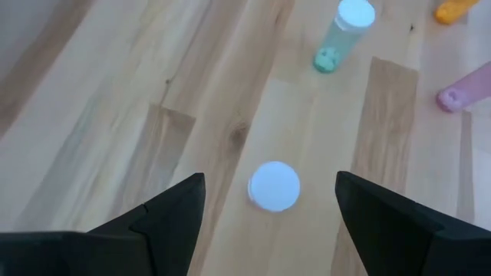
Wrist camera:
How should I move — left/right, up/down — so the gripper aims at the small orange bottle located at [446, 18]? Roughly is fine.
right 19 cm / up 9 cm

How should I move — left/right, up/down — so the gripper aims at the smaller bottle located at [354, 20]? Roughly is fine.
right 6 cm / up 7 cm

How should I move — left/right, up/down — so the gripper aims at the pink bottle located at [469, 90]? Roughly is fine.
right 17 cm / up 3 cm

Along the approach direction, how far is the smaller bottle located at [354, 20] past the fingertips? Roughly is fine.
9 cm

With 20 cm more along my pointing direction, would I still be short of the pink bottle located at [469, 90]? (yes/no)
no

